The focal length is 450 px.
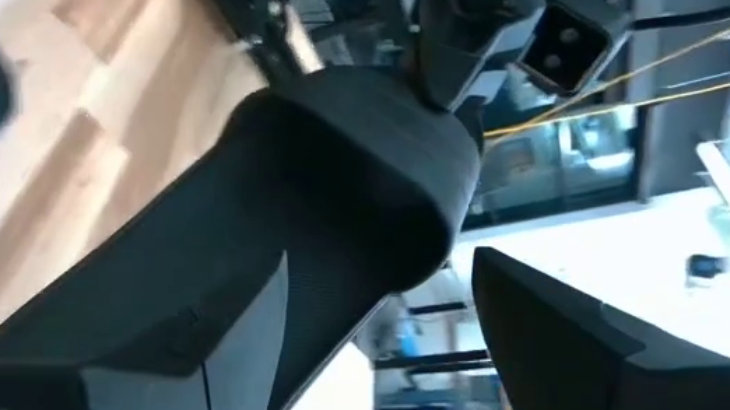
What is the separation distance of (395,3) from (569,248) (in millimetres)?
4414

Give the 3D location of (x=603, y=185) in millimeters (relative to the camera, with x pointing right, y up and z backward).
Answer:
(2404, 201, -4662)

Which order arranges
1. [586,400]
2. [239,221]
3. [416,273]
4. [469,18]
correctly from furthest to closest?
[469,18]
[416,273]
[239,221]
[586,400]

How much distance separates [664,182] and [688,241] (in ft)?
1.857

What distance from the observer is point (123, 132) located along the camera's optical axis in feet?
0.980

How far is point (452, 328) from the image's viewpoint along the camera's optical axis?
476.5cm

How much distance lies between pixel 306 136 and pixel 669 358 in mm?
141

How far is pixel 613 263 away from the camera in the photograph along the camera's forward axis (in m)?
4.407

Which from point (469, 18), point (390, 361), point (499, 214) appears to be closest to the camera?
point (469, 18)

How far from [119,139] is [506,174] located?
4.756 metres

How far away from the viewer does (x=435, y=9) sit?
0.764 feet

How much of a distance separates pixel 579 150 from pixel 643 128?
55.8 centimetres

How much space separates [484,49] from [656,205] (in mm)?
5092

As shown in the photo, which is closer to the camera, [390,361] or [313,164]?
[313,164]

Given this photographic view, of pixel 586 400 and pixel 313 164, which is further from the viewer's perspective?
pixel 313 164

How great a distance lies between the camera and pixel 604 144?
14.410ft

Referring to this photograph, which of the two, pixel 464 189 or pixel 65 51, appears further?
pixel 65 51

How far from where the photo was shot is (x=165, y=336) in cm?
6.4

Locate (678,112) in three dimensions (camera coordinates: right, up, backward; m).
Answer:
(2.659, 0.786, -3.908)

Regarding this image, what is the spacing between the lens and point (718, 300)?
388.1cm

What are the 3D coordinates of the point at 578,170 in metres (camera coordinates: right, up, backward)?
(2.131, 0.353, -4.611)

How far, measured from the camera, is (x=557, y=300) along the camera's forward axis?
0.255 ft

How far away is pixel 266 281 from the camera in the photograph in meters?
0.084
